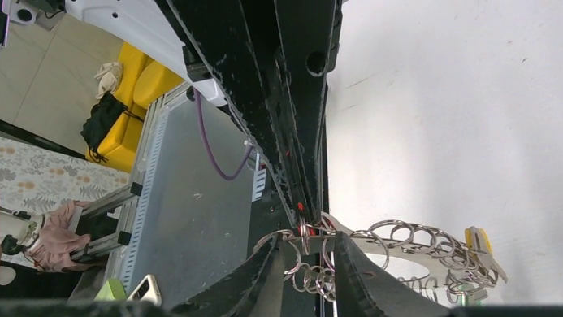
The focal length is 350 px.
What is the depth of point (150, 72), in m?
2.30
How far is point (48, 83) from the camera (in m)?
2.32
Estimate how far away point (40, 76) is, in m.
2.29
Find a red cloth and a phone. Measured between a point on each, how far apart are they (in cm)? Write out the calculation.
Red cloth: pixel (61, 241), depth ≈ 89.3 cm
Phone: pixel (147, 293), depth ≈ 65.2 cm
Offset in the image plane ≈ 34.3 cm
Depth offset = 89.3 - 65.2 = 24.1 cm
Distance = √(offset in the image plane² + depth offset²) = √(34.3² + 24.1²) = 41.9 cm
